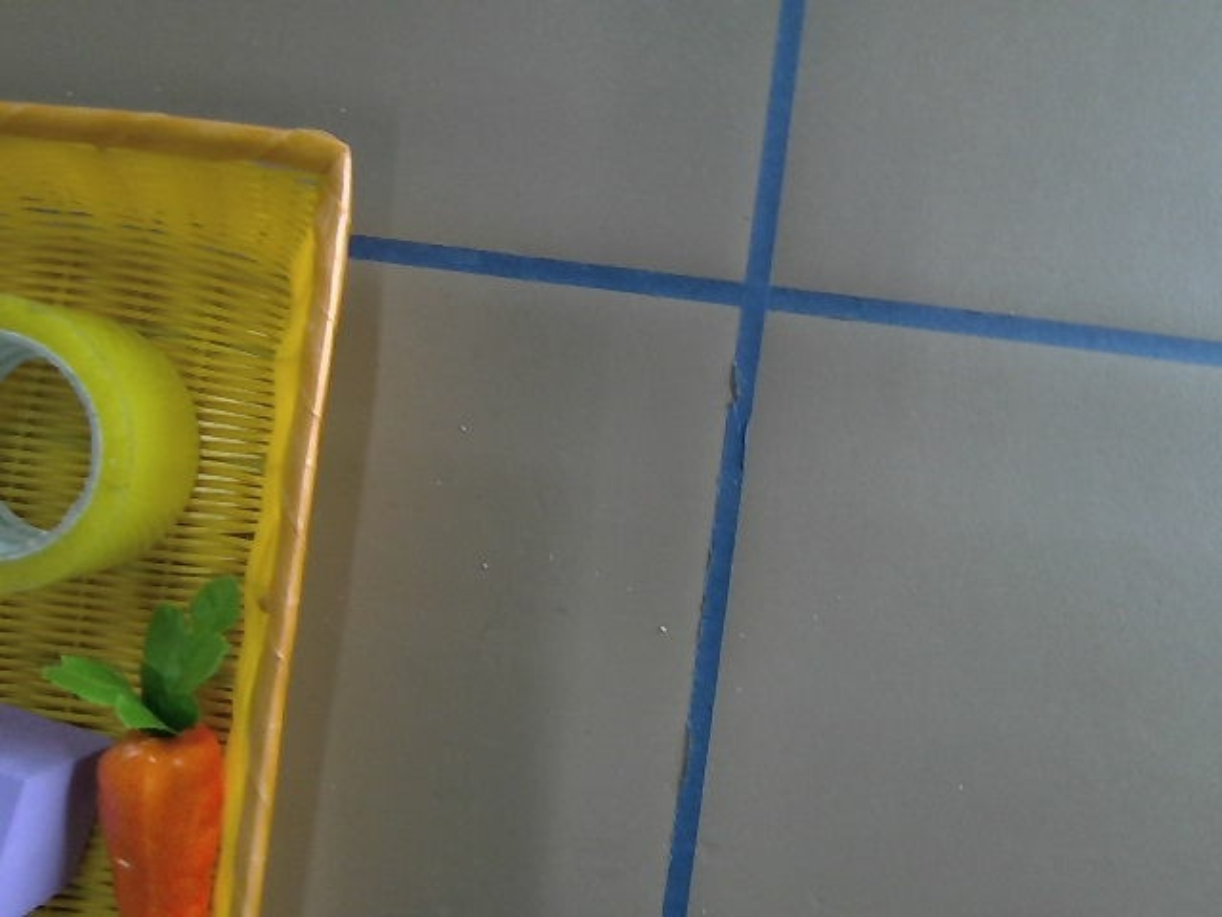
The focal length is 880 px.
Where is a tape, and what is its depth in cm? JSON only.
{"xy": [134, 396], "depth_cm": 32.2}
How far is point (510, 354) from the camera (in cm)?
36.7
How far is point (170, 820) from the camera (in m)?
0.324
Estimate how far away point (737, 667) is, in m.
0.365
